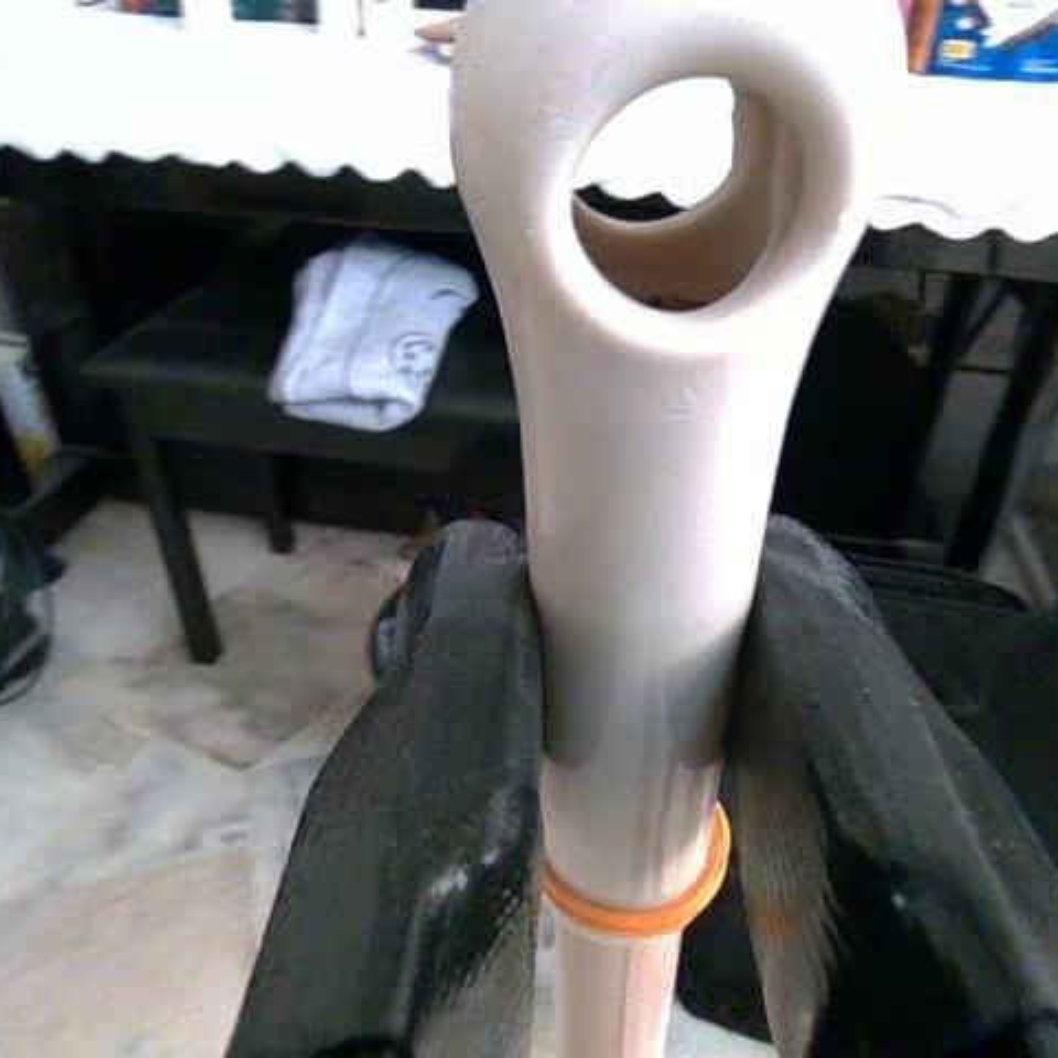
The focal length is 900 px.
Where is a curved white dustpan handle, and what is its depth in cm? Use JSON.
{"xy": [655, 408], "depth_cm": 6.3}
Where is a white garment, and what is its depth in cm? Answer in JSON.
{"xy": [375, 309], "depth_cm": 88.9}
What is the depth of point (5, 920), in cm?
89.0
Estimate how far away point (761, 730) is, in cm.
7.7
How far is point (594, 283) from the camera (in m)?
0.061
